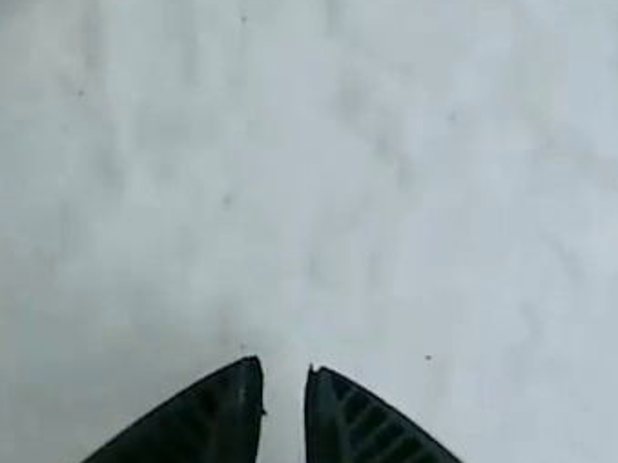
how far away is point x=139, y=41 from the camera in this shot
(in inches)
6.7 inches.
quick q: point x=511, y=190 under 3 inches from the cam?
No.
Taking 4.4 inches as the threshold, is point x=17, y=72 beyond it from the camera?
Yes.
How far is point x=578, y=447 from me, looking through this camera in inches?
5.8 inches.
From this vantage point, how far off is point x=345, y=234 in inches?
6.2 inches.
Kindly provide the distance between point x=17, y=72 and point x=558, y=234. (in inches)
4.4 inches.
